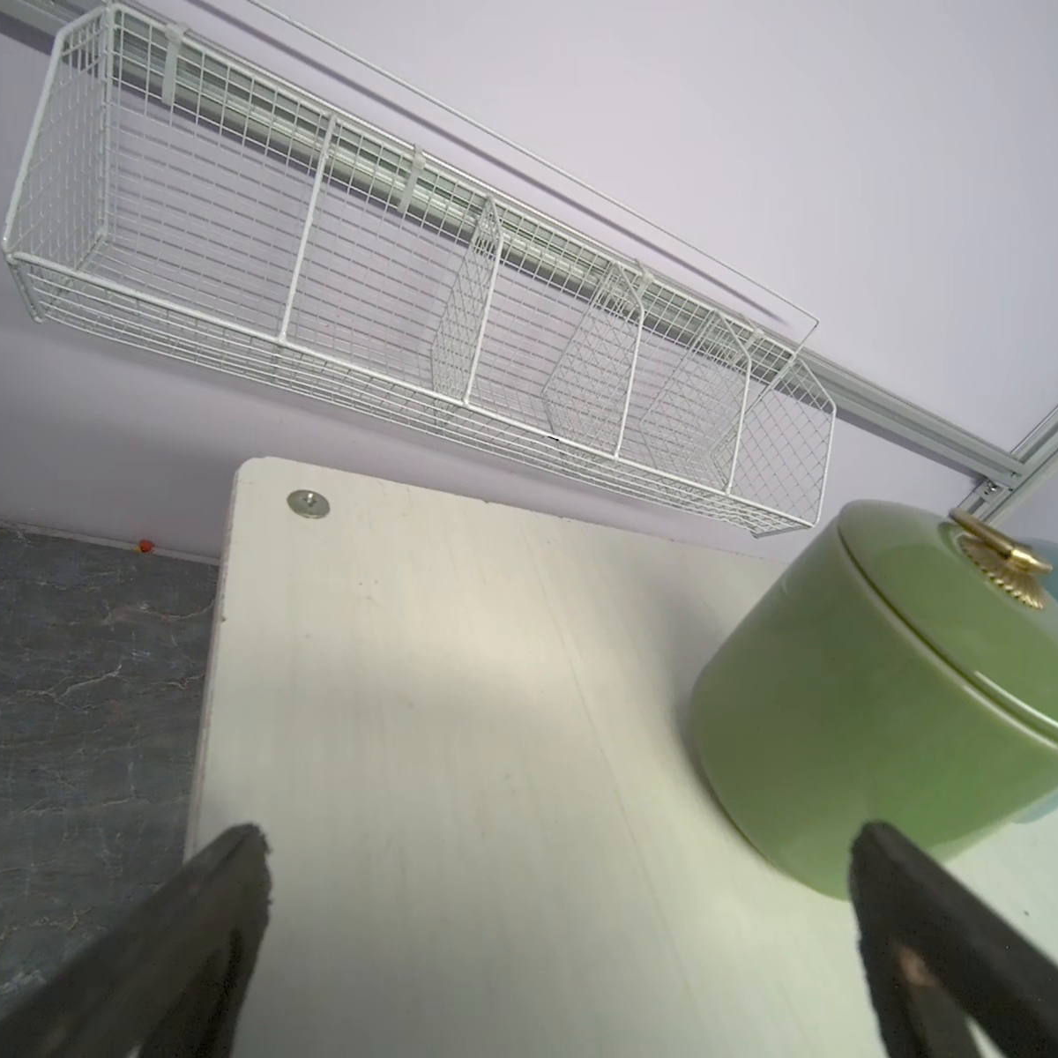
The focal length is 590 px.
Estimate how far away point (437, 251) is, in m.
0.461
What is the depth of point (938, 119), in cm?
48.4
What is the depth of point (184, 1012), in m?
0.079
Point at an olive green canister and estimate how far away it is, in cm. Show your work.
Pixel: (902, 688)
Endpoints: (716, 793), (1044, 590)
Size in pixels = √((1044 − 716)² + (793 − 590)²) = 386 px
True size ≈ 9.4 cm
Depth = focal length × true size ÷ size in pixels = 590 × 9.4 ÷ 386 = 14.4 cm
